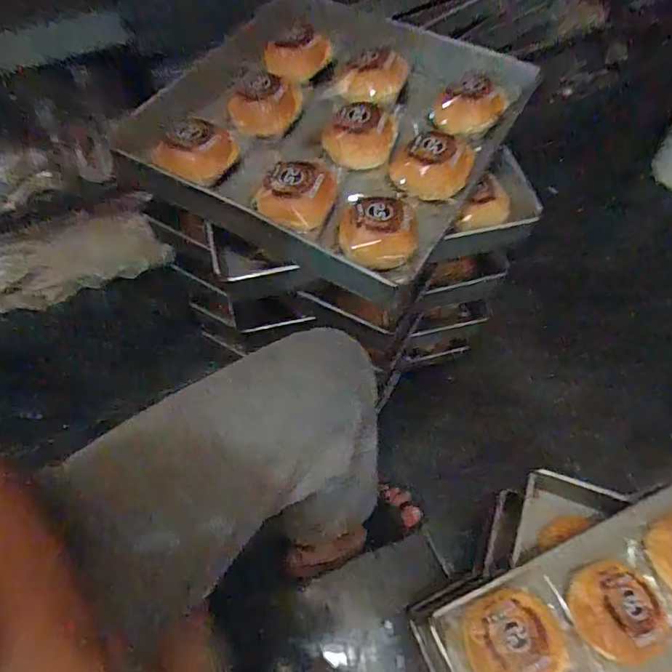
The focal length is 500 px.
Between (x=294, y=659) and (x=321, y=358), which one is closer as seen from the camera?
(x=321, y=358)

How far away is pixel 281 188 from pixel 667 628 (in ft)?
2.041

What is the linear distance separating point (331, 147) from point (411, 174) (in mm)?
106

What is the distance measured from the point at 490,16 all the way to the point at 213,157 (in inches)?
30.89

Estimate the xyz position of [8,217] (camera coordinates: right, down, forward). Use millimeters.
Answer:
(-683, -248, 1032)

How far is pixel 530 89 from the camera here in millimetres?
633

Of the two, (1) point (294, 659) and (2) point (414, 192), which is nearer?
(2) point (414, 192)

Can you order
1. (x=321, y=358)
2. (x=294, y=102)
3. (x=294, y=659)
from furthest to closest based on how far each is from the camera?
(x=294, y=659), (x=294, y=102), (x=321, y=358)

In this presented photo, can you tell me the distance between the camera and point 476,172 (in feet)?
1.967

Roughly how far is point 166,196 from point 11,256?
2.125 feet

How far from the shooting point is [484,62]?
0.623 metres

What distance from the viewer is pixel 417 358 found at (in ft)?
3.137

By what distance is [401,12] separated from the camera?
937 millimetres

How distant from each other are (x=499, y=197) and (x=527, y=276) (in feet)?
1.693

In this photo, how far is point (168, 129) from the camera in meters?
0.635

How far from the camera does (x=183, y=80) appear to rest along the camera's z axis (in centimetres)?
60.7

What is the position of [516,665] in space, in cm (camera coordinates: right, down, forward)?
(18.3, 33.3, 50.1)

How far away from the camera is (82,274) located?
1108 mm

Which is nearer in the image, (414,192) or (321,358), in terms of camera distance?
(321,358)

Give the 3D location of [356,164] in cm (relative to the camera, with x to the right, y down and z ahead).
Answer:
(2.5, -21.8, 62.7)

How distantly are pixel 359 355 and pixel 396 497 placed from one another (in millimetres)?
465

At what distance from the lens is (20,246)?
1.058 meters

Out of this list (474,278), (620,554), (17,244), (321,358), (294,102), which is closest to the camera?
(321,358)
